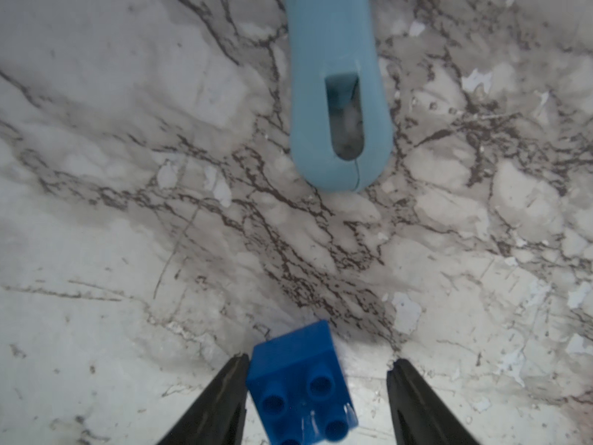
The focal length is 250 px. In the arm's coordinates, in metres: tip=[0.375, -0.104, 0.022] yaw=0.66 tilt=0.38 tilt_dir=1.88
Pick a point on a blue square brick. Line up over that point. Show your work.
Blue square brick: at (300, 385)
Spot straight below the gripper: (316, 368)
Error right in the image ≈ -0.008 m
Error up in the image ≈ 0.003 m
Image right, in the arm's axes = (cos(yaw), sin(yaw)) = (cos(0.66), sin(0.66)) = (0.790, 0.613)
Image up, in the arm's axes = (-sin(yaw), cos(yaw)) = (-0.613, 0.790)
Move = error right · image right + error up · image up = -0.008 · (0.790, 0.613) + 0.003 · (-0.613, 0.790) = (-0.008, -0.003) m
Goal = tip + move = (0.375, -0.104) + (-0.008, -0.003) = (0.367, -0.107) m
Length of the move = √((-0.008)² + (-0.003)²) = 0.009 m
Lined up before the move (within 0.02 m)? 0.009 < 0.02, so yes
